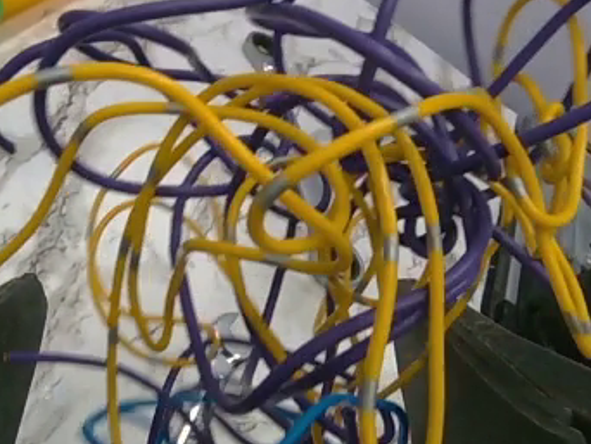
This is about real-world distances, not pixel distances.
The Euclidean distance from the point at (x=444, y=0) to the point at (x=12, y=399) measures 672 mm.
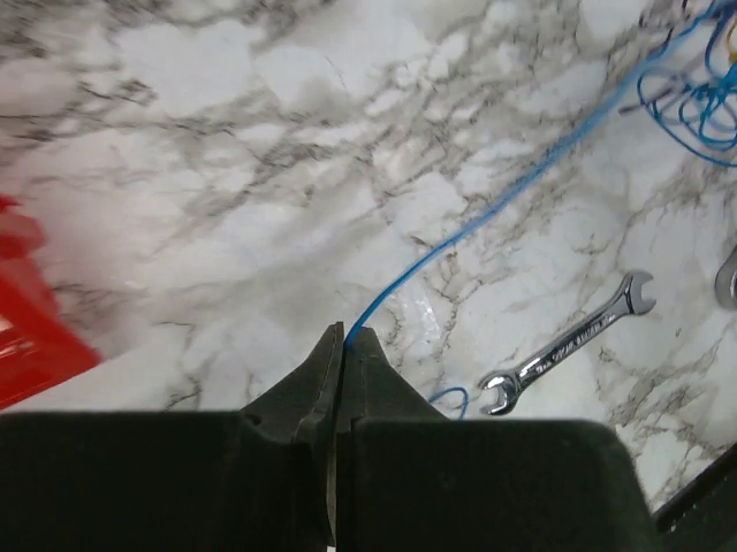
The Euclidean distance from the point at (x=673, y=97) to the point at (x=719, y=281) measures 137 mm.
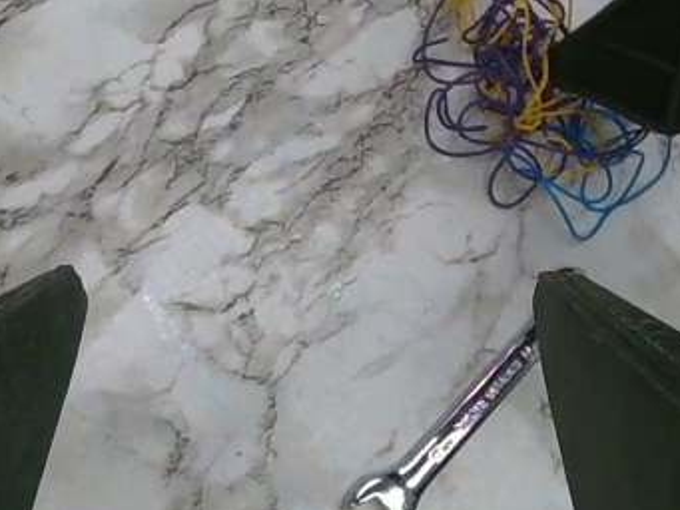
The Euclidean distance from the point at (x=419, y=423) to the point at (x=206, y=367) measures 84 mm.
